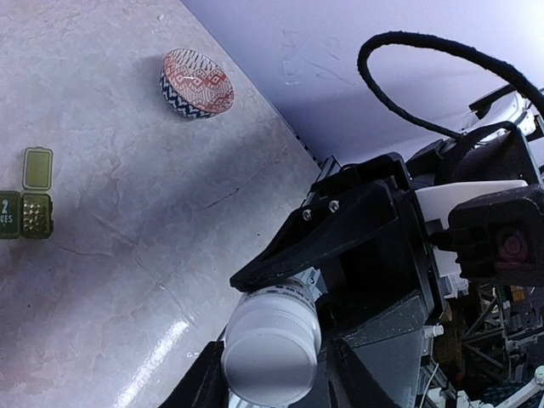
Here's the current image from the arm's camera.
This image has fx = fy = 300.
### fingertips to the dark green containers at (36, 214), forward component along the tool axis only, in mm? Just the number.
116

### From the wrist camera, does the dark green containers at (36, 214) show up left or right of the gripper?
left

